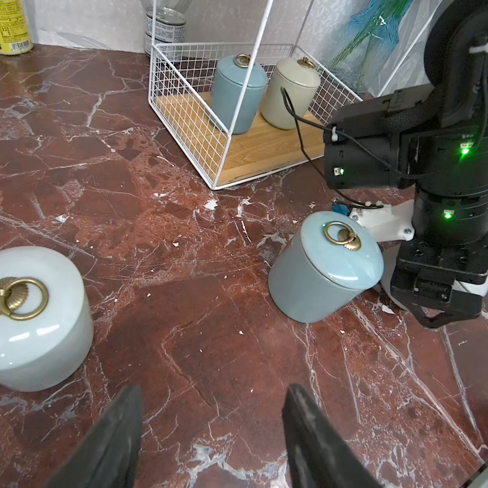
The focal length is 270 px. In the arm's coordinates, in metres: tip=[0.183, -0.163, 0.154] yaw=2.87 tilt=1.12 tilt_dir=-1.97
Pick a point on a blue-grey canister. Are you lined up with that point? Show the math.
Blue-grey canister: at (330, 265)
Spot straight below the gripper: (164, 430)
Error right in the image: about 0.118 m
Error up in the image: about 0.105 m
Image right, in the arm's axes = (cos(yaw), sin(yaw)) = (cos(2.87), sin(2.87)) = (-0.963, 0.268)
Image up, in the arm's axes = (-sin(yaw), cos(yaw)) = (-0.268, -0.963)
Move = error right * image right + error up * image up = 0.118 * (-0.963, 0.268) + 0.105 * (-0.268, -0.963) = (-0.142, -0.069) m
New position = tip + move = (0.183, -0.163) + (-0.142, -0.069) = (0.041, -0.232) m
Distance to move = sqrt((-0.142)^2 + (-0.069)^2) = 0.158 m
Lined up (within 0.02 m)? 0.158 >= 0.02, so no
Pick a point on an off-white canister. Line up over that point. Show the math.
Off-white canister: at (297, 77)
Spot straight below the gripper: (164, 430)
Error right in the image: about 0.148 m
Error up in the image: about 0.418 m
Image right, in the arm's axes = (cos(yaw), sin(yaw)) = (cos(2.87), sin(2.87)) = (-0.963, 0.268)
Image up, in the arm's axes = (-sin(yaw), cos(yaw)) = (-0.268, -0.963)
Move = error right * image right + error up * image up = 0.148 * (-0.963, 0.268) + 0.418 * (-0.268, -0.963) = (-0.255, -0.363) m
New position = tip + move = (0.183, -0.163) + (-0.255, -0.363) = (-0.072, -0.526) m
Distance to move = sqrt((-0.255)^2 + (-0.363)^2) = 0.444 m
Lined up before the move (within 0.02 m)? 0.444 >= 0.02, so no
